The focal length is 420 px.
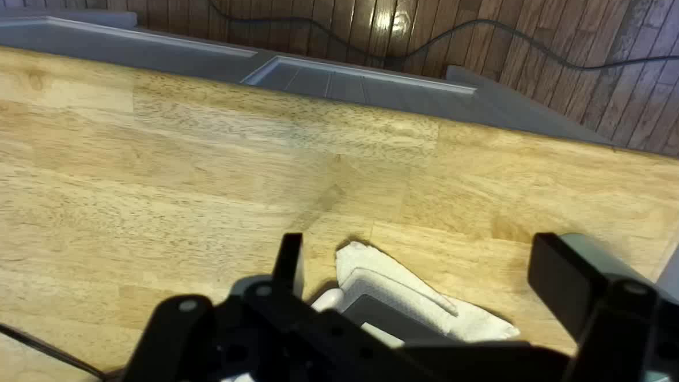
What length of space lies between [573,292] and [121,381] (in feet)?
0.410

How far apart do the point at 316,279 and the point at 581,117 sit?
1157 millimetres

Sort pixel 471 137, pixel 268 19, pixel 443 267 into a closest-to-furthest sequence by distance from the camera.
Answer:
pixel 471 137 < pixel 443 267 < pixel 268 19

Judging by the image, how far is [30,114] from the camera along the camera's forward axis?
396mm

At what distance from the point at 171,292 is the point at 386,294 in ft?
0.798

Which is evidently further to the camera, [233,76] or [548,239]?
[233,76]

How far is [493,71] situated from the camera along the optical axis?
4.027 feet

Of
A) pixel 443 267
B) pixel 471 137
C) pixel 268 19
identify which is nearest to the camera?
pixel 471 137

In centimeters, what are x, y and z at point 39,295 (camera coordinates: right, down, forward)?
(-34.5, 12.0, 48.5)

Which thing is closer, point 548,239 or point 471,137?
point 548,239

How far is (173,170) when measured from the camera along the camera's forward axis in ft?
1.368

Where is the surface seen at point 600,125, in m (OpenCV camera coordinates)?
(0.796, -0.198, 1.291)

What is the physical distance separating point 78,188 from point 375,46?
3.109ft

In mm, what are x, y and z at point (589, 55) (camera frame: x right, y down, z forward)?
(712, -387, 1207)

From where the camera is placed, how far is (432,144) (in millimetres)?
400

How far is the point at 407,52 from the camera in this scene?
3.958 ft

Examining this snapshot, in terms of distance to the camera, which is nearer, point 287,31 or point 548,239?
point 548,239

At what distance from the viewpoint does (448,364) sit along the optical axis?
8.9cm

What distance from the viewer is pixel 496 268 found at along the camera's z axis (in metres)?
0.458

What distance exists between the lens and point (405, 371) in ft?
0.251

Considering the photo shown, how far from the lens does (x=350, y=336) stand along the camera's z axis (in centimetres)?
8.9

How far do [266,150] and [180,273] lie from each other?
0.181m
